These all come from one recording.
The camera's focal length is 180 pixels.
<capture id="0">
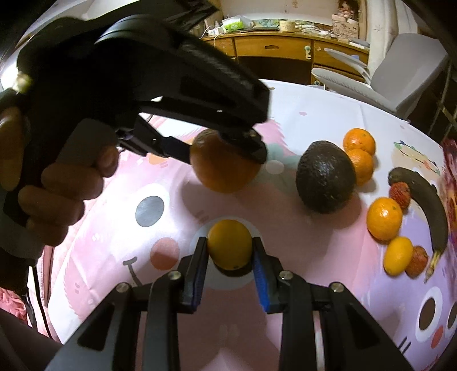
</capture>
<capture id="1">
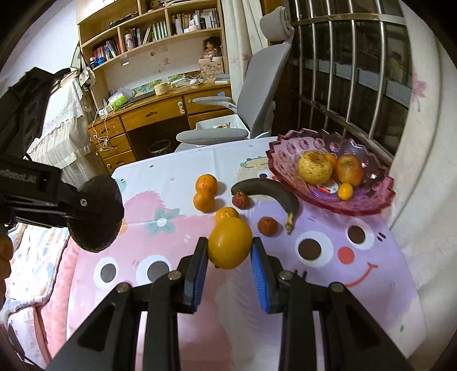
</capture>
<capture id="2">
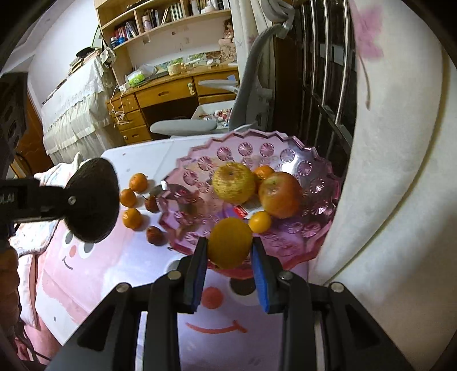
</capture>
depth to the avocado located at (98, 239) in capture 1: 10.6 cm.
